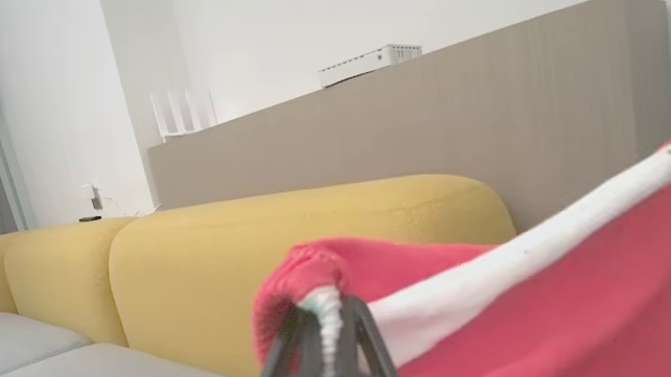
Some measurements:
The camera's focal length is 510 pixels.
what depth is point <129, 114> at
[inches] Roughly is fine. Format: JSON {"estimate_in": 71}
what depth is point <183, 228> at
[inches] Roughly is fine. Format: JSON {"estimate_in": 47}
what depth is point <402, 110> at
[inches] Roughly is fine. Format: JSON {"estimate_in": 42}
